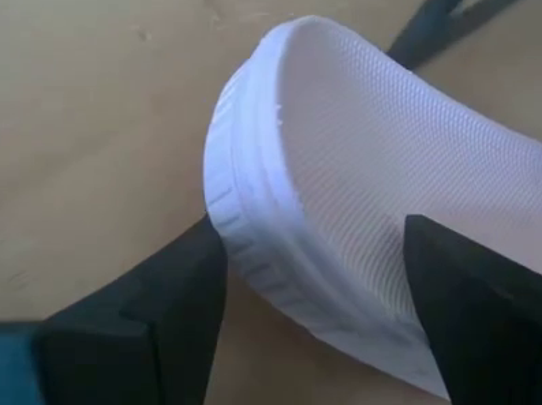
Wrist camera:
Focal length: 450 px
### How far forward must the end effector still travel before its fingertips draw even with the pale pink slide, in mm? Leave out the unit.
19

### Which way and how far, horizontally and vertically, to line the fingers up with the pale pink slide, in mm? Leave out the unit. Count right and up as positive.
+9, +18

